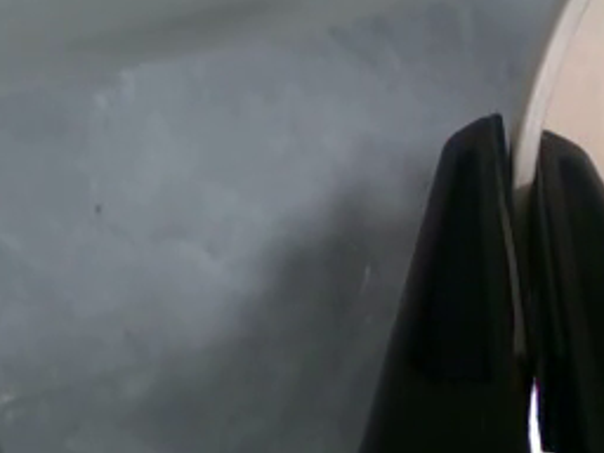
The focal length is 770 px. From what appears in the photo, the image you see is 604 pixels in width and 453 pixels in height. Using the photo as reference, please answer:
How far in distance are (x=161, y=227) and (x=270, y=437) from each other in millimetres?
195

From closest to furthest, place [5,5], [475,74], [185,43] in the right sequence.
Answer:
[5,5], [185,43], [475,74]

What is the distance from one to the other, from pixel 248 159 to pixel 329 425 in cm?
23.4

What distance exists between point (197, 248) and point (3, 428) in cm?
20.2

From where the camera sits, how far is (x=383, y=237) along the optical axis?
663mm

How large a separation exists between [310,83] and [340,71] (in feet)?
0.091

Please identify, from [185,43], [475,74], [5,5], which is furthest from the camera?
[475,74]

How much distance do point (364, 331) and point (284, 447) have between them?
0.379 ft

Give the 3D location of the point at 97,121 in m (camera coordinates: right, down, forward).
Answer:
(-0.161, -0.085, 0.662)

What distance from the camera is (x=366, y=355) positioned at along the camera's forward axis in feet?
2.200

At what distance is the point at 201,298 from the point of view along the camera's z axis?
26.29 inches

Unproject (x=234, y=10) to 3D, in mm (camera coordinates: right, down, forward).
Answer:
(-38, -126, 460)

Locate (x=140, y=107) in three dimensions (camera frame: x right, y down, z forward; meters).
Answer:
(-0.128, -0.098, 0.661)

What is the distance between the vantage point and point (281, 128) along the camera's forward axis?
662 mm

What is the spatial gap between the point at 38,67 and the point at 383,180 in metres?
0.289

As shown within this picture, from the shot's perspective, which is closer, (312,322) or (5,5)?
(5,5)

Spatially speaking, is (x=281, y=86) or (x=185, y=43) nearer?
(x=185, y=43)

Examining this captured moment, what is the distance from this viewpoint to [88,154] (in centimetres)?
66.3

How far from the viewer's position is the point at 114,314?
2.190 ft

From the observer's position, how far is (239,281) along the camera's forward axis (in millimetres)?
667

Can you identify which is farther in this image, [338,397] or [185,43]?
[338,397]

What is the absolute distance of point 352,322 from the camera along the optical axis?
66.7 centimetres

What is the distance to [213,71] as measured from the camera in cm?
66.2
